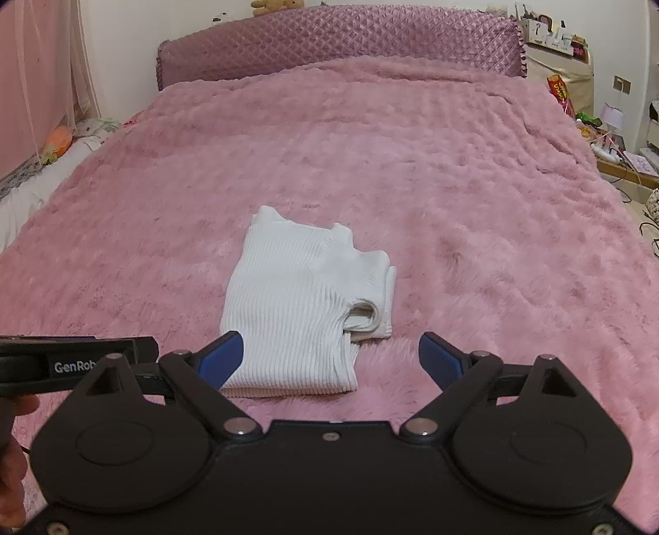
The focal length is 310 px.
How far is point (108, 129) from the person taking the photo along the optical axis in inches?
43.47

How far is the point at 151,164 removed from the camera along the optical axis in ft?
2.930

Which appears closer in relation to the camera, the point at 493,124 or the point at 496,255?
the point at 496,255

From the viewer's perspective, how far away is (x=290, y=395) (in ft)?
0.972

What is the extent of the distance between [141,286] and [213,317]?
0.166 meters

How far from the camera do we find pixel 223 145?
924mm

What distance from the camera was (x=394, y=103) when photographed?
999 mm

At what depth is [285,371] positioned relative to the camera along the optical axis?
0.278m

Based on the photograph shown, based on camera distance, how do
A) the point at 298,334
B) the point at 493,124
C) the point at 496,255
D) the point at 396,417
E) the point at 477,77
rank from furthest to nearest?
the point at 477,77, the point at 493,124, the point at 496,255, the point at 298,334, the point at 396,417

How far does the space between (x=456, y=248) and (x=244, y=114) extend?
3.141 feet

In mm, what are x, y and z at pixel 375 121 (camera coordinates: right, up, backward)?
(144, 488, -945)

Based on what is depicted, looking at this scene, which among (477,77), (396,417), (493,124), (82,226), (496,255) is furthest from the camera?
(477,77)

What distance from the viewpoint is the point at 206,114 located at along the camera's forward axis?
3.304 feet

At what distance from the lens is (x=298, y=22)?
1.183 metres

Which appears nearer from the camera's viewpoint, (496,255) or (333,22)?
(496,255)

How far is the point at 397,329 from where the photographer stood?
34.6 cm

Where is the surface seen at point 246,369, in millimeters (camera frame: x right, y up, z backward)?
(-87, -105, -291)

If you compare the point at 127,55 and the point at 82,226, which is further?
the point at 127,55

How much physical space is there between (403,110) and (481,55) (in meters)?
0.660

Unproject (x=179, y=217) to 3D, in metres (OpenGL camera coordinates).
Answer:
(-0.322, 0.103, -0.586)

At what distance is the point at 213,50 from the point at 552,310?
6.103ft

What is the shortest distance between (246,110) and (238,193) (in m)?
0.600

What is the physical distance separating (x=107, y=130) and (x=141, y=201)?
35.36 inches
